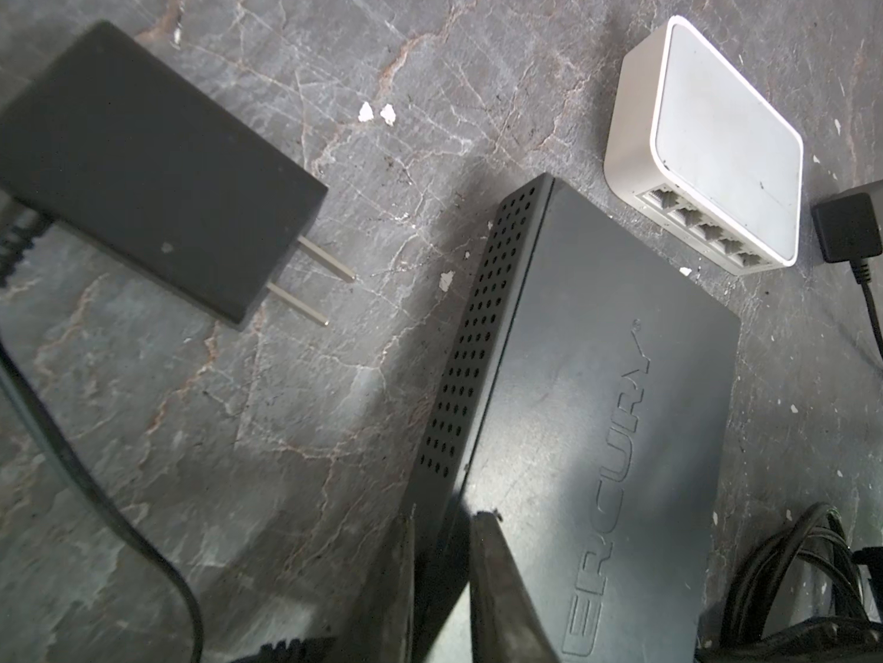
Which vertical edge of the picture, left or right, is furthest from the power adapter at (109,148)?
Right
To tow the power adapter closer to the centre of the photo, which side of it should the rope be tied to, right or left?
Right
